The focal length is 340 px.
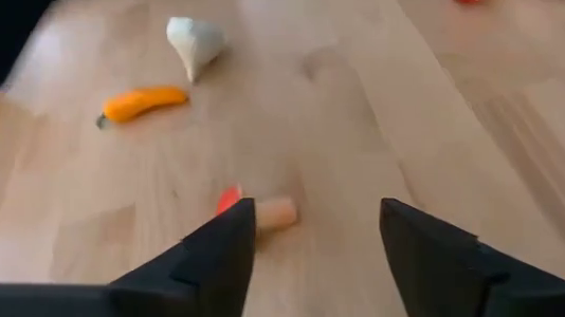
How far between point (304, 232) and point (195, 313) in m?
0.105

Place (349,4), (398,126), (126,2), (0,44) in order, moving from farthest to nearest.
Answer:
1. (126,2)
2. (349,4)
3. (398,126)
4. (0,44)

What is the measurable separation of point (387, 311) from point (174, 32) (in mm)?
200

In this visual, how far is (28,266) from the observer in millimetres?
184

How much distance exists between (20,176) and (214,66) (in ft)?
0.479

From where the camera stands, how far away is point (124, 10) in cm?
31.4

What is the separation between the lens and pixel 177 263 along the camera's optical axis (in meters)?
0.065

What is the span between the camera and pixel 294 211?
16.4 centimetres

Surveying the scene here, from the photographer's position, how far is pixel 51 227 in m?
0.195

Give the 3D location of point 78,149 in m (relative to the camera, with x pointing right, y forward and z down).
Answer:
(-0.133, 0.226, -0.006)

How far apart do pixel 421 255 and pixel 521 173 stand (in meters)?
0.101

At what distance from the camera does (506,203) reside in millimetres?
143

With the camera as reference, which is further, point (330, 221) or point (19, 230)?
point (19, 230)

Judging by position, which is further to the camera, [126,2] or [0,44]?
[126,2]

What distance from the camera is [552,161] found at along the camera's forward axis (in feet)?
0.485

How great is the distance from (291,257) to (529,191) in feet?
0.349

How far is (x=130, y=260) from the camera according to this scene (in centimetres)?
17.1

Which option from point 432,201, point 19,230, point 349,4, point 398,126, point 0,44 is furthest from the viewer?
point 349,4

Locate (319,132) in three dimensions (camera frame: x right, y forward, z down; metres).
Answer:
(0.020, 0.187, -0.014)

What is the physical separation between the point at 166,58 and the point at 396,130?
0.582 ft

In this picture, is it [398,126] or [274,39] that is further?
[274,39]

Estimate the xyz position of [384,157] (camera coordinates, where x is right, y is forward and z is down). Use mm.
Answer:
(51, 169, 0)

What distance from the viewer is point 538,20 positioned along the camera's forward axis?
7.61 inches
